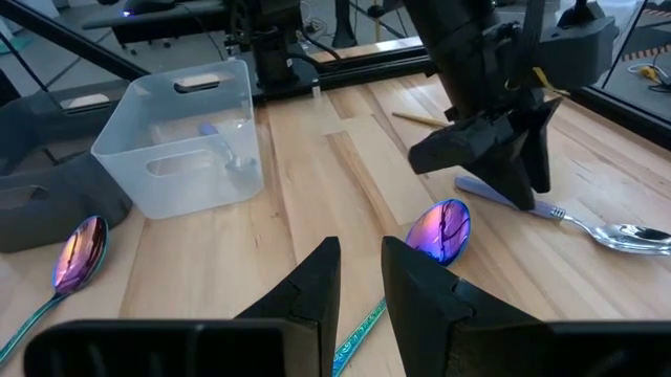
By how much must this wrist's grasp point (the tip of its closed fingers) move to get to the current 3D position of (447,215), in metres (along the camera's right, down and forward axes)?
(0.077, 0.001, 0.153)

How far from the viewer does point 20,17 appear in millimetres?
395

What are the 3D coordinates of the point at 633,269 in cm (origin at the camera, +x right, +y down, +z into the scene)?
(22.1, 5.8, 24.8)

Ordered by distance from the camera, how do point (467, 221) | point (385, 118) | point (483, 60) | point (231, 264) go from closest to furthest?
point (483, 60), point (467, 221), point (231, 264), point (385, 118)

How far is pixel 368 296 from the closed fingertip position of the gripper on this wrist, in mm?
154

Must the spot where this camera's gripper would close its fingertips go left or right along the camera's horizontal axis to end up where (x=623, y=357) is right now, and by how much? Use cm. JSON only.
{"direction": "right", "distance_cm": 2.1}

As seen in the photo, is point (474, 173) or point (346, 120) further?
point (346, 120)

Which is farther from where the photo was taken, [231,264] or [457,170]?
[457,170]

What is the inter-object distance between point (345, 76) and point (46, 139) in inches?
16.86

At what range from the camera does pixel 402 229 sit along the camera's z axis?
299mm

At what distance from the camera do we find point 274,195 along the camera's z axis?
350 millimetres

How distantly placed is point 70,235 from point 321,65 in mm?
406

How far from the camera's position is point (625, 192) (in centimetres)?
31.0

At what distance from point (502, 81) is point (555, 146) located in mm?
178

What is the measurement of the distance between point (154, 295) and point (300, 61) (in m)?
0.426

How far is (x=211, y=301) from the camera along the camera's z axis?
25.8cm

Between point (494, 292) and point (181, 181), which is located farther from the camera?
point (181, 181)

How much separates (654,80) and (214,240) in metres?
3.167

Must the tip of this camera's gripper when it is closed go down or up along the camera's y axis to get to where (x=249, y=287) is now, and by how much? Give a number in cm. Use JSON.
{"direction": "down", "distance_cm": 5.8}

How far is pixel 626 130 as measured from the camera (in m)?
0.386

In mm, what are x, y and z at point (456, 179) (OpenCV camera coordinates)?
(121, -11, 335)

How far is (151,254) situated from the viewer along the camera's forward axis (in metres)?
0.301

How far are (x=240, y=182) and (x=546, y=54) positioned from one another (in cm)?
26.8

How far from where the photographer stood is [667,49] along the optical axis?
2692 millimetres

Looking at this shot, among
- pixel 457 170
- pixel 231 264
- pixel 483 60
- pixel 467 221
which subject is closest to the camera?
pixel 483 60

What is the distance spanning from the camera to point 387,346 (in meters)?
0.221

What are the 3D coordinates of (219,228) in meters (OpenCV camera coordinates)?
(-0.107, 0.036, 0.320)
